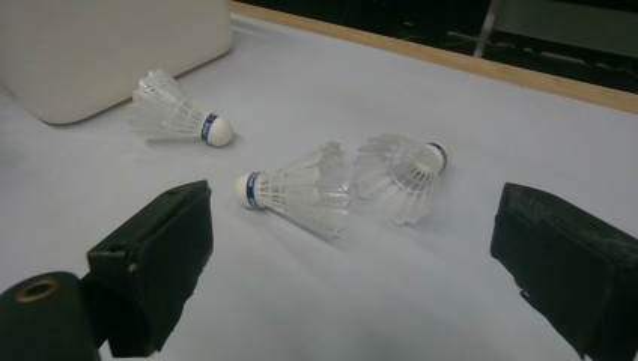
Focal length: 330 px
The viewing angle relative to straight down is 45 degrees.
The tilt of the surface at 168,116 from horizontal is 64 degrees.
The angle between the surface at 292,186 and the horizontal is 54 degrees.
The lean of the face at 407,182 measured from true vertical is 74 degrees.
